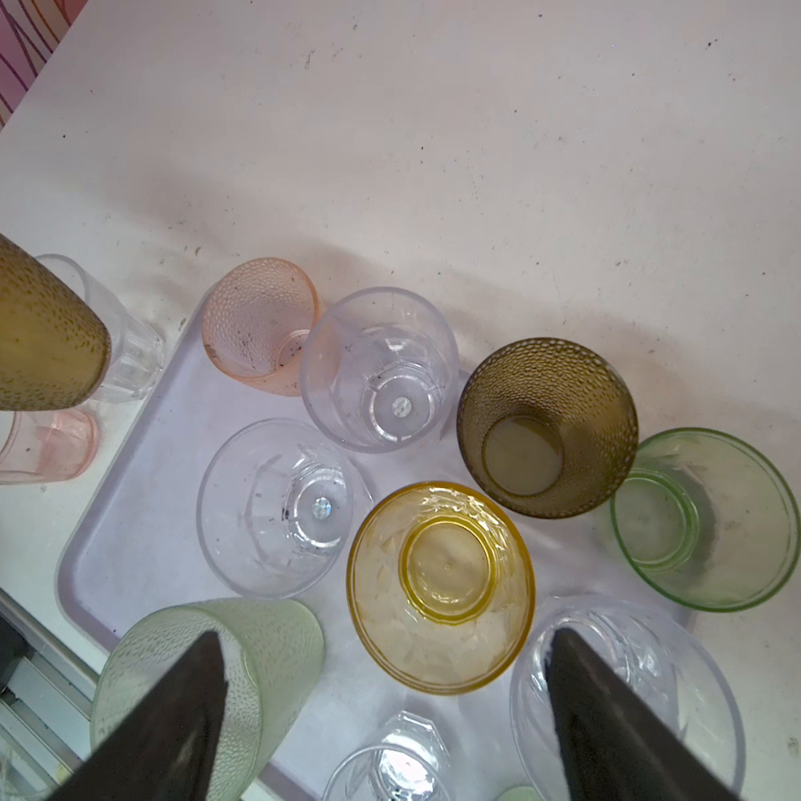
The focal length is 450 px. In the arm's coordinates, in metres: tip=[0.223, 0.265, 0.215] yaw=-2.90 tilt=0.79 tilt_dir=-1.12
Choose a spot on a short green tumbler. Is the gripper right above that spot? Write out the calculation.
Short green tumbler: at (705, 518)
Spot straight below the gripper: (440, 583)
Gap right in the image ≈ 0.150 m
Gap up in the image ≈ 0.033 m
Image right, in the arm's axes = (cos(yaw), sin(yaw)) = (cos(-2.90), sin(-2.90)) = (-0.971, -0.239)
Image up, in the arm's axes = (-sin(yaw), cos(yaw)) = (0.239, -0.971)
Move = gap right × image right + gap up × image up = 0.150 × (-0.971, -0.239) + 0.033 × (0.239, -0.971) = (-0.138, -0.068) m
New position = tip + move = (0.223, 0.265) + (-0.138, -0.068) = (0.085, 0.197) m
Distance to move = √((-0.138)² + (-0.068)²) = 0.154 m
Lined up (within 0.02 m)? 0.154 ≥ 0.02, so no
